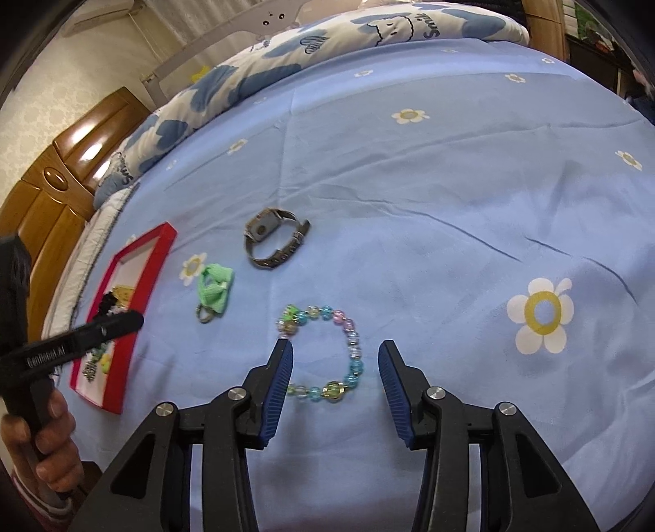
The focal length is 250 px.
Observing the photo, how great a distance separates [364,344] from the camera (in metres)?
0.15

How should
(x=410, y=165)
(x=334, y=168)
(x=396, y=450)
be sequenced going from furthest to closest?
(x=334, y=168)
(x=410, y=165)
(x=396, y=450)

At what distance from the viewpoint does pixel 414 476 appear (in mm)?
94

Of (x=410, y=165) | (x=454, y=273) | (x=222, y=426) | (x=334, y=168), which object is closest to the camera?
(x=222, y=426)

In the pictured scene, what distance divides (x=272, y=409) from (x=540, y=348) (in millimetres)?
136

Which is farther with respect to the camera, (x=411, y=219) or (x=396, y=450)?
(x=411, y=219)

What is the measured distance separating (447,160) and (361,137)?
0.397 ft

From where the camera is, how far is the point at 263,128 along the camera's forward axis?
42.6 centimetres

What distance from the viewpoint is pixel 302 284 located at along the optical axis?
19.1cm

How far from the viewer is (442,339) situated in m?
0.13

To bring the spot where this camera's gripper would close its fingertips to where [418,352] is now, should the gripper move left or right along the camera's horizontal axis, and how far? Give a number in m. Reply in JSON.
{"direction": "right", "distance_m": 0.047}

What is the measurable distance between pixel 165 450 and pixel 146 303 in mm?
296

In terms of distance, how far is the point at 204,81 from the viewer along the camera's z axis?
0.61 meters

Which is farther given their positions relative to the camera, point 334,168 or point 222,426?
point 334,168

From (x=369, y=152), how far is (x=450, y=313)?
0.21m

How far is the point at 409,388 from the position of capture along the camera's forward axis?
0.08m

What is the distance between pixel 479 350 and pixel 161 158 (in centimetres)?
110.2

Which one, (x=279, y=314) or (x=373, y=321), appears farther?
(x=279, y=314)

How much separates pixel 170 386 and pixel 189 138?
874 mm

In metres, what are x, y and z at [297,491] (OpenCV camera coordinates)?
(-0.021, 0.120, 0.106)

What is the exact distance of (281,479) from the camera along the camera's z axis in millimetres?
112

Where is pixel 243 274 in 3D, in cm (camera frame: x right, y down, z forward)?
(-8.3, -0.6, 22.2)

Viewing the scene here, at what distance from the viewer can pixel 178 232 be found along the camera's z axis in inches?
13.20

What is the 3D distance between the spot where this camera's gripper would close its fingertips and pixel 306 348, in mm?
36

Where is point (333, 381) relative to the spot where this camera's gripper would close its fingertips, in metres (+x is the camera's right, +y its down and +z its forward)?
(-0.001, 0.022, 0.010)

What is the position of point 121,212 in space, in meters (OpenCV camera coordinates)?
(-0.737, -0.238, 0.621)

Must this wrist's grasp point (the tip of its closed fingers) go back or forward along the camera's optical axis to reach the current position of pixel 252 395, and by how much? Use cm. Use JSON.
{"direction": "back", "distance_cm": 5.1}
